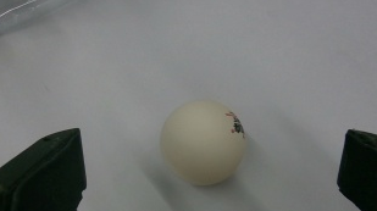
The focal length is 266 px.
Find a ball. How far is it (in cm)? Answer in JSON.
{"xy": [203, 141], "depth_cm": 10.9}
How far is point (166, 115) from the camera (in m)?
0.15
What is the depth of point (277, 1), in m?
0.20
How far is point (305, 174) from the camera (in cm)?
13.8
